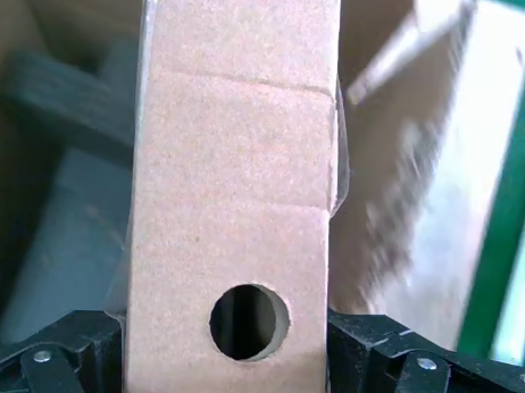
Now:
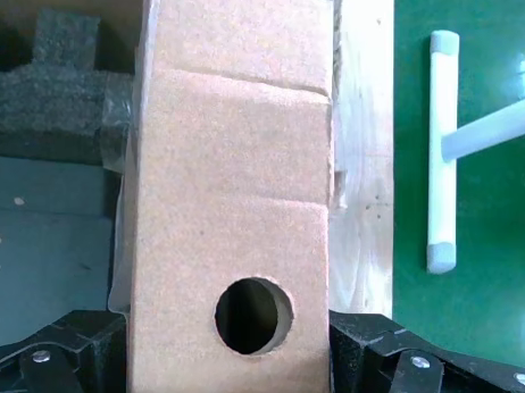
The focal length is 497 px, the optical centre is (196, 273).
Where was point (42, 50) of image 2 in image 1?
hidden
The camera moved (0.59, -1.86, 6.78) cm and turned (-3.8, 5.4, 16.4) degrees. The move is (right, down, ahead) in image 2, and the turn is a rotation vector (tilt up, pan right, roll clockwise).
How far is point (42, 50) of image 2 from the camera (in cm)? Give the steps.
Same point in image 1: hidden, so can't triangulate
Depth: about 32.2 cm
